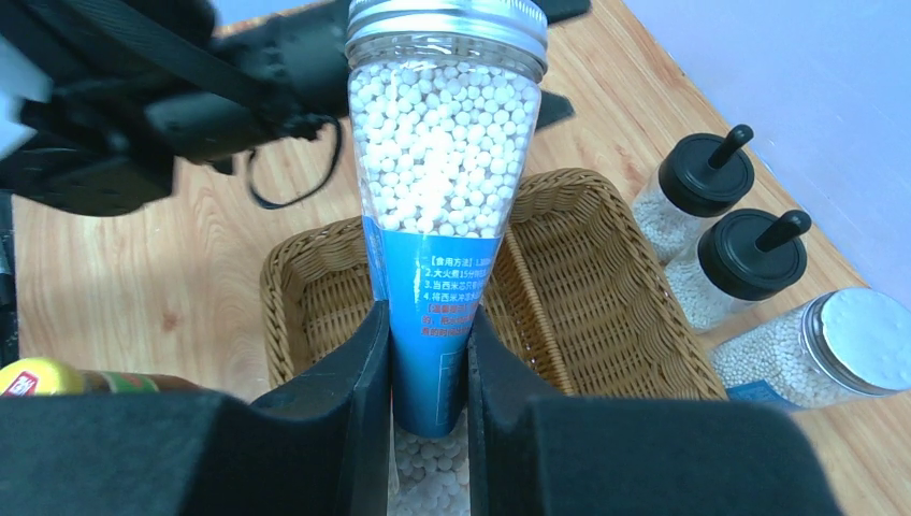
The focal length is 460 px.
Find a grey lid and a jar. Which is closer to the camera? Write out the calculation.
Grey lid: pixel (507, 22), depth ≈ 10.9 cm
Jar: pixel (824, 357), depth ≈ 24.7 cm
Compare the depths: 10.9 < 24.7
Answer: grey lid
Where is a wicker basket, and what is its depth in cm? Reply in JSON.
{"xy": [580, 305], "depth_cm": 40.0}
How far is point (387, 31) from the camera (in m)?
0.108
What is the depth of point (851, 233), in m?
0.419
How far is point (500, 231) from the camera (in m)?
0.121
